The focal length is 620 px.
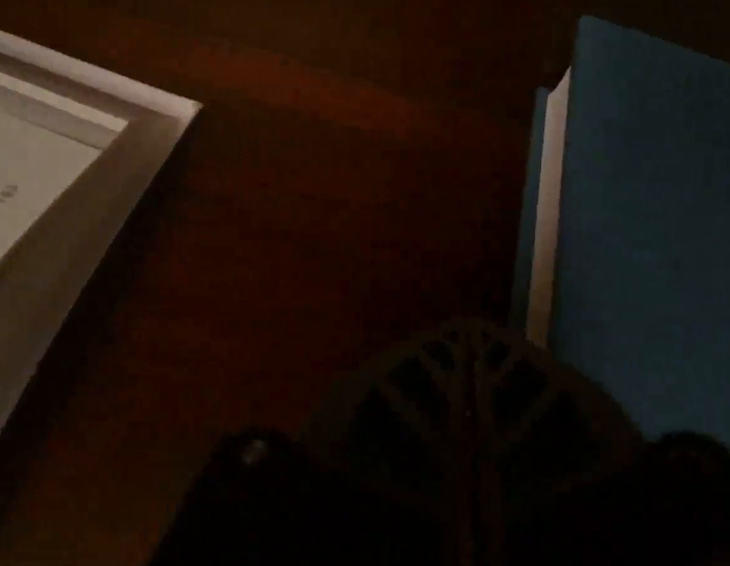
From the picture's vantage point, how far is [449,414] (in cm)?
9.7

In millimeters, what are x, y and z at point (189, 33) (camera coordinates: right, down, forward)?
(-56, -74, 183)

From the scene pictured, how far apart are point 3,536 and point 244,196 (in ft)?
0.309

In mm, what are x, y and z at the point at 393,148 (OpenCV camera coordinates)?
(7, -39, 178)

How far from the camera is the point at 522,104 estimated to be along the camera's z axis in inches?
6.97

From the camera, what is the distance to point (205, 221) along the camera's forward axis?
0.163 meters

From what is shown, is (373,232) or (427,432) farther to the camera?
(373,232)

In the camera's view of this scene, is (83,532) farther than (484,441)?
Yes

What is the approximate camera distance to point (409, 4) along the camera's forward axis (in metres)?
0.155

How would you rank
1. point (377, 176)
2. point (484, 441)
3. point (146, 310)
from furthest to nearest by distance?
point (377, 176)
point (146, 310)
point (484, 441)

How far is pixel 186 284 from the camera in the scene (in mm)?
156

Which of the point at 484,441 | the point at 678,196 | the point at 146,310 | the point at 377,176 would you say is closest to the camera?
the point at 484,441

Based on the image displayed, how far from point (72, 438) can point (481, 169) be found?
0.407 ft

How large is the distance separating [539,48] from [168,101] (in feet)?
0.343

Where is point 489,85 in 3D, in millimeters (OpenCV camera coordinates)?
(36, -57, 174)

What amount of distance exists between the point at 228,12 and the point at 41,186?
0.077 metres

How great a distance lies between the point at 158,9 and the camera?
0.180 m

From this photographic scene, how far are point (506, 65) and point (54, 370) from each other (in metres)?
0.137

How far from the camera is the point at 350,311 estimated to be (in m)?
0.159

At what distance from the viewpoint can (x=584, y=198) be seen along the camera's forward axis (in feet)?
0.388

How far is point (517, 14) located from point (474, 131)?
43 mm

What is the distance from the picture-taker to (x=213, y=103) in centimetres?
17.6

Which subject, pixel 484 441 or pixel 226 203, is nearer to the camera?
pixel 484 441
